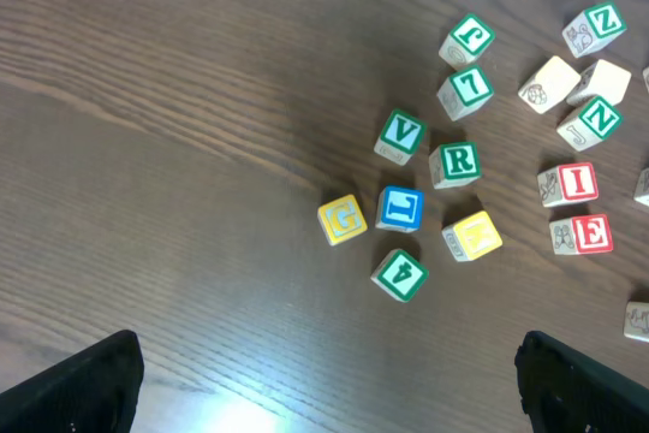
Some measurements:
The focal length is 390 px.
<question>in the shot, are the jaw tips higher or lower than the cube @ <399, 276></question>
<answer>lower</answer>
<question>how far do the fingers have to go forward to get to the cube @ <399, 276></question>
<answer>roughly 176 millimeters</answer>
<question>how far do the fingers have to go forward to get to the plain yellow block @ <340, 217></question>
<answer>roughly 199 millimeters</answer>
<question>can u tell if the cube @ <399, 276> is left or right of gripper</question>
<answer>right</answer>
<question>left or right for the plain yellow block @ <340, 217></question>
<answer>right</answer>
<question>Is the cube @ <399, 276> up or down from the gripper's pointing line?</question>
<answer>down</answer>
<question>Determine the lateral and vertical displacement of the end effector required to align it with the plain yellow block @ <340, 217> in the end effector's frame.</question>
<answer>right by 12 millimeters, down by 60 millimeters</answer>
